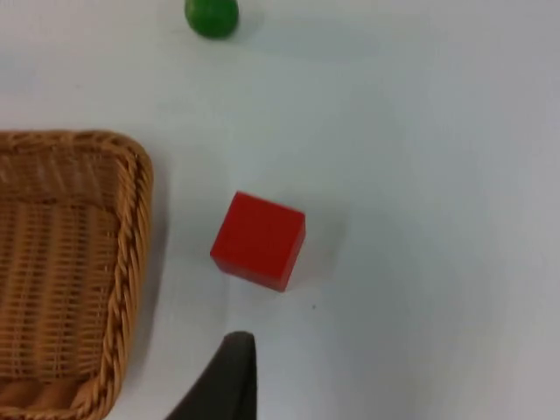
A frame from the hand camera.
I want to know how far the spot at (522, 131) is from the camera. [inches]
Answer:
The spot at (522, 131) sits 16.4 inches from the camera.
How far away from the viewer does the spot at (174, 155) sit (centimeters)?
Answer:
Seen from the camera, the spot at (174, 155) lies at a depth of 42.1 centimeters.
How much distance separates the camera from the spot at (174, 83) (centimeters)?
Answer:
The camera sees the spot at (174, 83) at a depth of 44.4 centimeters.
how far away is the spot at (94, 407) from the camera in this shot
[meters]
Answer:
The spot at (94, 407) appears at a camera distance of 0.295 meters.
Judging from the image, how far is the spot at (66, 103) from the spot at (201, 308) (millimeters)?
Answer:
Between the spot at (66, 103) and the spot at (201, 308), the distance is 208 millimeters.
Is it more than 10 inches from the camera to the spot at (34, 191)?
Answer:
Yes.
